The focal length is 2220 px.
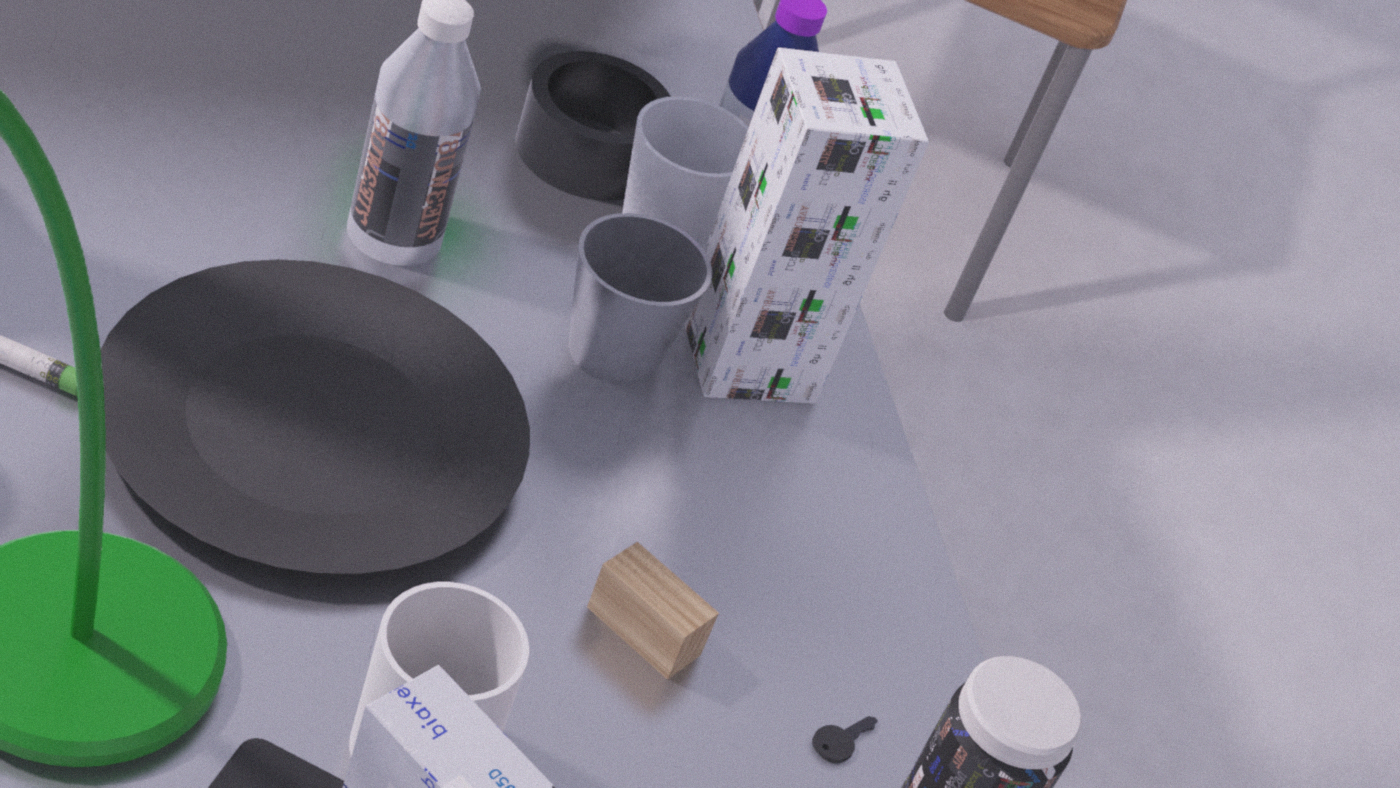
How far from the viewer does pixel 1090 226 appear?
10.072 feet

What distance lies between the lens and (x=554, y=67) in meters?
1.471

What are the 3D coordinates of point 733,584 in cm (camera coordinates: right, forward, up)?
(1.9, 124.7, -10.7)

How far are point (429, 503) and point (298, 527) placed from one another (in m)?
0.076

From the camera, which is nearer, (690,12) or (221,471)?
(221,471)

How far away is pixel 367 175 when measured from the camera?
52.33 inches

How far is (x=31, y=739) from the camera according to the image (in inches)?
40.59

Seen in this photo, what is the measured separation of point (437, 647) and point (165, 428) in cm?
21.6

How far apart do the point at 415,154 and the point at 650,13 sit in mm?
384

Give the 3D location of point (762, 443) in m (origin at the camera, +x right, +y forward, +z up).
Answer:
(0.038, 1.336, -0.030)

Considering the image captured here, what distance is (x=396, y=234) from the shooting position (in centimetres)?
134.4

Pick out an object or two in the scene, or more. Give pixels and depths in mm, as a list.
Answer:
- block (652,609): 1169 mm
- key (840,739): 1182 mm

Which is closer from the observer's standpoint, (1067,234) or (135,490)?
(135,490)

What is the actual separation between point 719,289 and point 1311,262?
2.018 metres

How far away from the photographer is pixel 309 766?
1072 millimetres

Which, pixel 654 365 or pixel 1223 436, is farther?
pixel 1223 436

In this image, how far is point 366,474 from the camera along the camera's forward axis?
1.225 meters

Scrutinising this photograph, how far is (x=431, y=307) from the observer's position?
1.319 meters
